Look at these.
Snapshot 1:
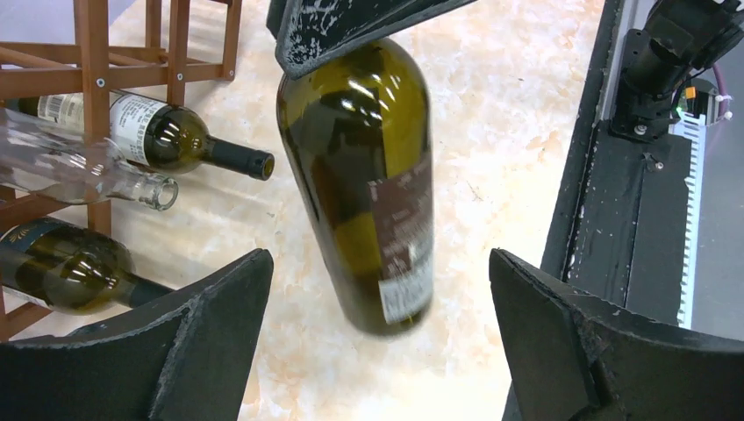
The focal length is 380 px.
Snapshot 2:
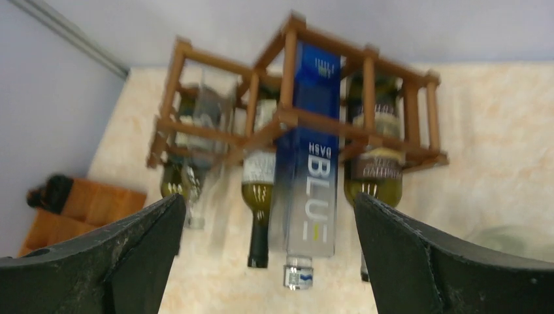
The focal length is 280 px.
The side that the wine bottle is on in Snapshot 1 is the left.
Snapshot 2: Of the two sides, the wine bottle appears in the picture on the right.
